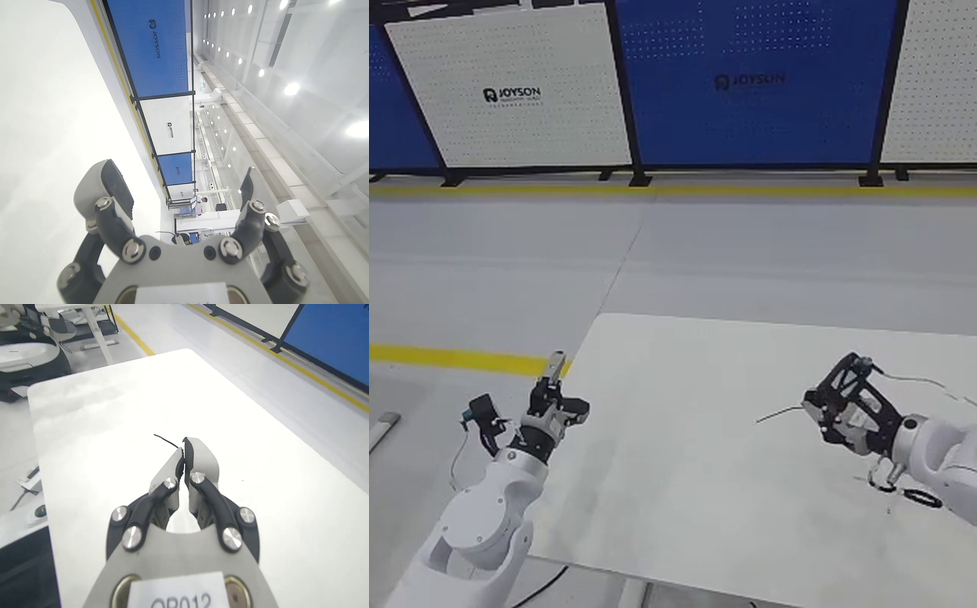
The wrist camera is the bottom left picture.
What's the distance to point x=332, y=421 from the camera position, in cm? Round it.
125
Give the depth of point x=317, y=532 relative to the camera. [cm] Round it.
25
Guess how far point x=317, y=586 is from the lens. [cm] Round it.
21
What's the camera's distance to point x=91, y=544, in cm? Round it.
22
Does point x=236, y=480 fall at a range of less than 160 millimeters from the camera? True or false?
false
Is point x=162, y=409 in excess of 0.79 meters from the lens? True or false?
false
